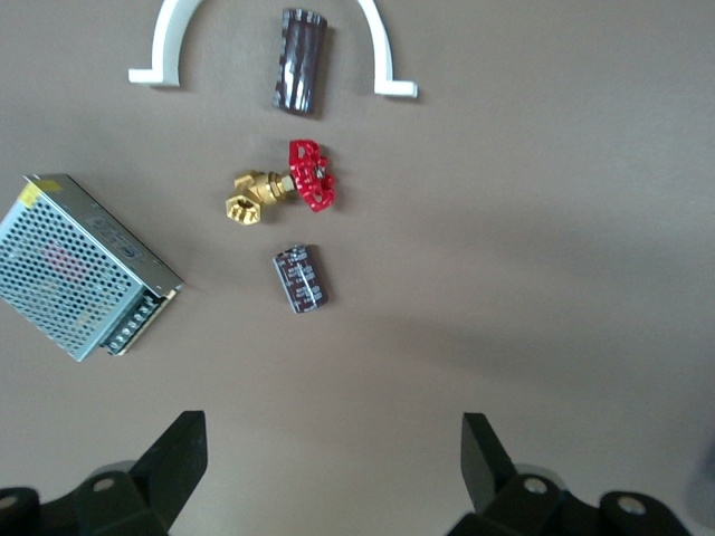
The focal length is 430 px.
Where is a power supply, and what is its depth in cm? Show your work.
Pixel: (82, 266)
Edge pixels: (27, 319), (115, 218)
Apparent size = √((115 - 27)² + (319 - 218)²) = 134 px
Real size ≈ 11.1 cm
Depth = focal length · real size / apparent size = 430 · 11.1 / 134 = 35.6 cm
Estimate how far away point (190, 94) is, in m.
0.321
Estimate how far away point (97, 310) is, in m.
0.345
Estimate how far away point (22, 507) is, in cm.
9.6
